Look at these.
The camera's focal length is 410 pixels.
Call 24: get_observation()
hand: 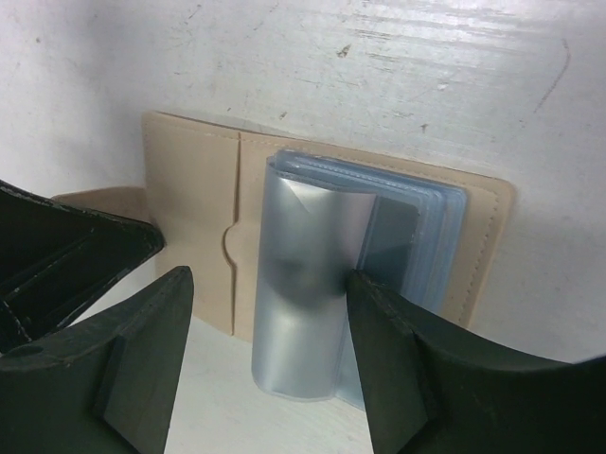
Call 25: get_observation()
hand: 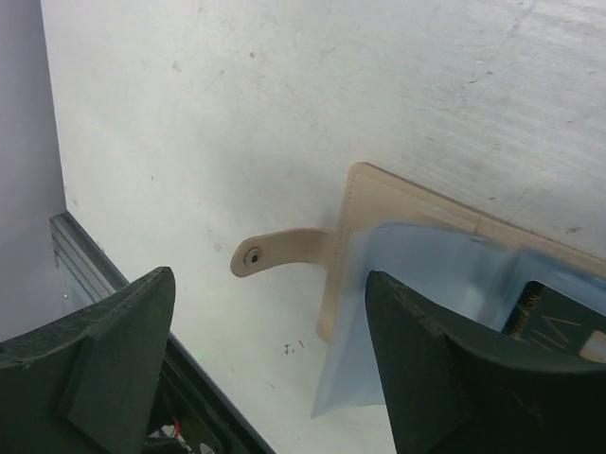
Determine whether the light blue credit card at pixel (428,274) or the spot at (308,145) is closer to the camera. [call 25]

The light blue credit card at pixel (428,274) is closest.

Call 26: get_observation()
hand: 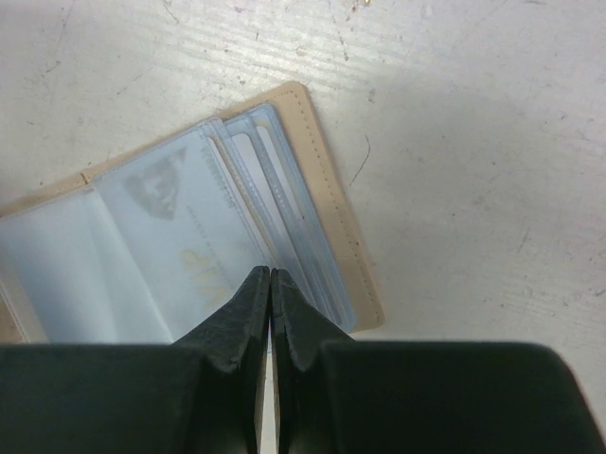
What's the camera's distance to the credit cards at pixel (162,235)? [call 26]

Estimated at 6.8 in.

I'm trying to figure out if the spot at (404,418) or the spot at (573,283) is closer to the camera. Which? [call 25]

It's the spot at (404,418).

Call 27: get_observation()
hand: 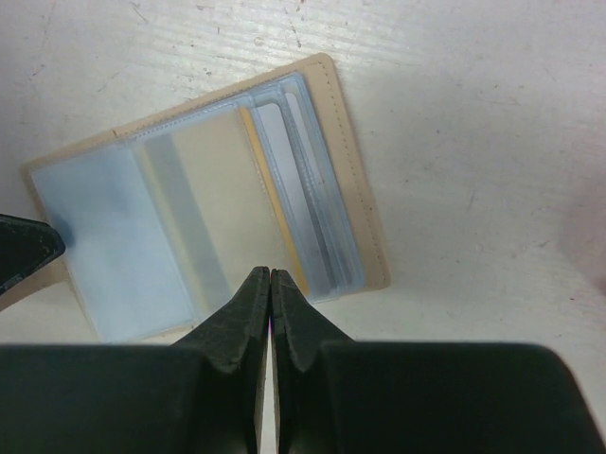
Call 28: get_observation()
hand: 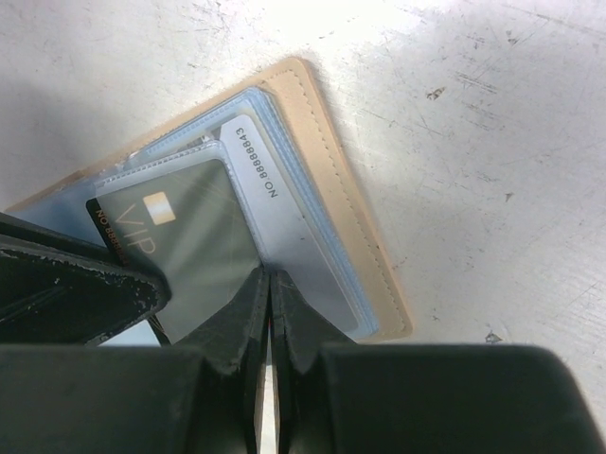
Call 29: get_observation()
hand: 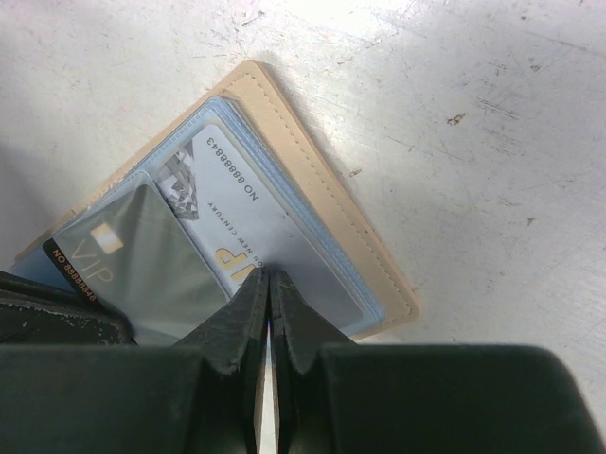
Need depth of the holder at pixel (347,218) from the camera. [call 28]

5.5 in or so.

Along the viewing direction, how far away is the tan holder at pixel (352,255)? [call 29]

Around 5.6 in.

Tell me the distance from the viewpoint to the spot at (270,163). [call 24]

It's about 6.3 in away.

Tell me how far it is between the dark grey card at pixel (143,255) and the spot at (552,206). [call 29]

Roughly 5.5 in in a straight line.

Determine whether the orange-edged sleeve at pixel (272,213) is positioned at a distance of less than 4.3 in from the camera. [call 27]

No

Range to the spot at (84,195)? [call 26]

The depth is 6.8 in.

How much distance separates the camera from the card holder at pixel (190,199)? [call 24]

Estimated at 7.8 in.

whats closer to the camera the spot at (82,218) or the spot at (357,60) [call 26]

The spot at (357,60) is nearer.

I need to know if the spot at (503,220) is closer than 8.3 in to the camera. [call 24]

Yes

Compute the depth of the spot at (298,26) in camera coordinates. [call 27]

That's 6.5 in.

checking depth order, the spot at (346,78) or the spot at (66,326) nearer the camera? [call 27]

The spot at (346,78) is the nearer one.

